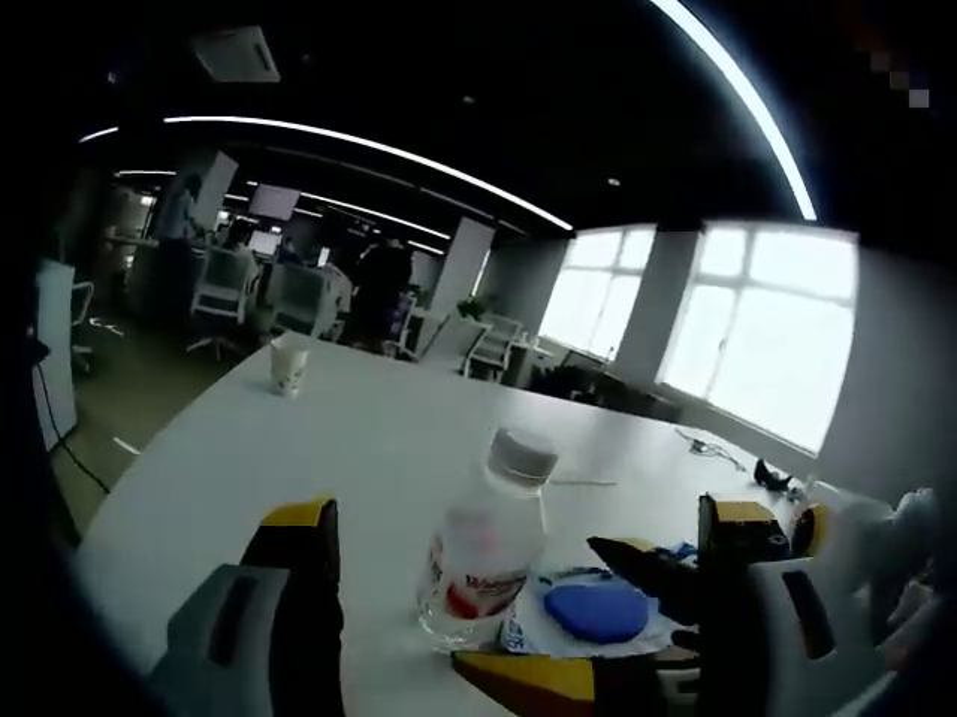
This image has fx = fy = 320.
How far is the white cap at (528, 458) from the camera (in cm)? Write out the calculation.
True span: about 3.0 cm
Opposite edges: (493, 444), (552, 468)
Span in pixels = sqrt((552 - 493)^2 + (468 - 444)^2) = 64 px
Depth = focal length * true span / span in pixels = 320 * 3.0 / 64 = 15.0 cm
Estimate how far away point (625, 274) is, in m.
3.59
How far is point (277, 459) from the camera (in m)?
0.28
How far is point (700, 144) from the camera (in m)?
1.90
